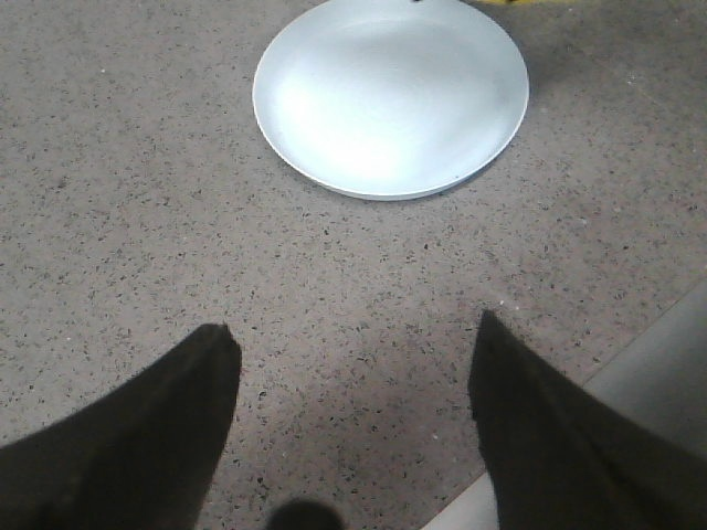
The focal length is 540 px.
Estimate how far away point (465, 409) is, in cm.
27.9
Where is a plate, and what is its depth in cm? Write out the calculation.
Location: (387, 99)
Edges: (253, 99), (527, 99)
Size in pixels = 527 − 253 = 274 px
Real size ≈ 18.0 cm
Depth = focal length × real size ÷ size in pixels = 540 × 18.0 ÷ 274 = 35.5 cm
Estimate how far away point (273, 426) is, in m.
0.28
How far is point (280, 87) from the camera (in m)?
0.38
